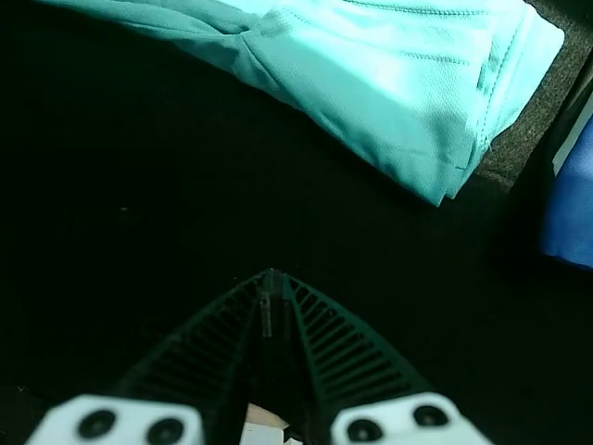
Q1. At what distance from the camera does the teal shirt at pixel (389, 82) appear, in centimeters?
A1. It's about 23.8 cm away.

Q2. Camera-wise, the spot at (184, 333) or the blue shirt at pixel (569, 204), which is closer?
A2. The spot at (184, 333), I think.

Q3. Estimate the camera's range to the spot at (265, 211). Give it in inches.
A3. The spot at (265, 211) sits about 10.4 in away.

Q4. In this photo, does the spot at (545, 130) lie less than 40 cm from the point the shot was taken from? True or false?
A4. true

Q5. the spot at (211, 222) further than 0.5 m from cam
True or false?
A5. false

